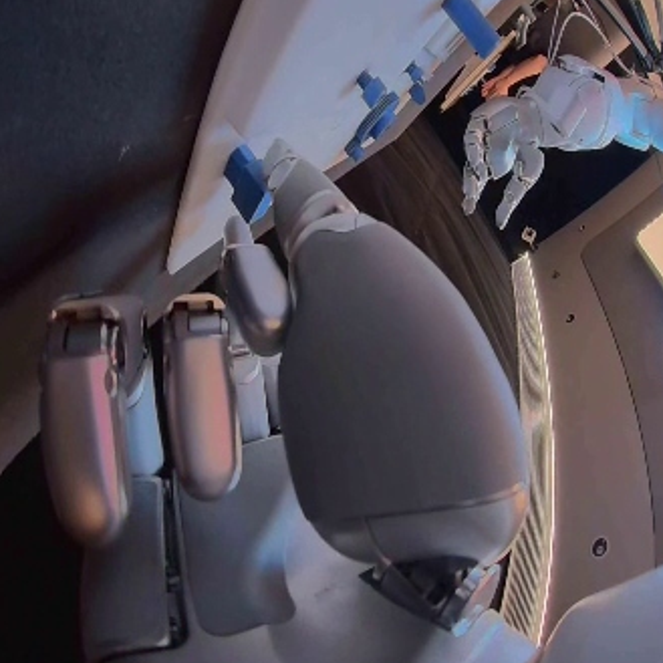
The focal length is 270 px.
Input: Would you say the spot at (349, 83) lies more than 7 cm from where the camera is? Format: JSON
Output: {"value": true}
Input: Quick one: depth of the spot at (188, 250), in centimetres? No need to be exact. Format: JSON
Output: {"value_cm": 16}
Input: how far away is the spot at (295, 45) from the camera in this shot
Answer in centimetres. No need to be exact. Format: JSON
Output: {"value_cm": 6}
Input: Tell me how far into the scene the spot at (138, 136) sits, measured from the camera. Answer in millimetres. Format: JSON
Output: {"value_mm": 62}
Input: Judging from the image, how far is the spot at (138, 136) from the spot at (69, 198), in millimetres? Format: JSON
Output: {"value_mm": 28}
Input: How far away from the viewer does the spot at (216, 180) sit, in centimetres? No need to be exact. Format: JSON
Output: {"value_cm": 12}
